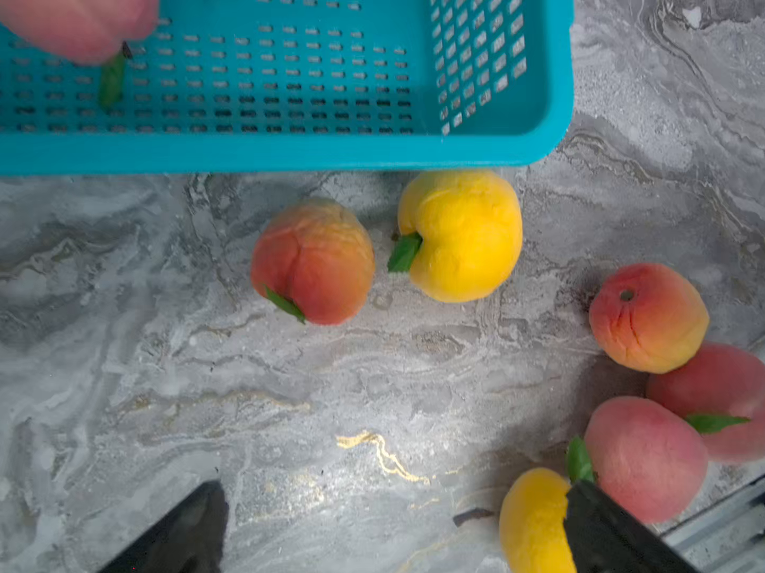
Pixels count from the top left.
Distance the end effector must still advance to draw level with the basket at (x=227, y=154)?
~8.1 cm
Which way and how far, horizontally and vertically, to line the fingers up with the basket at (x=227, y=154)?
6.4 cm to the left and 7.4 cm up
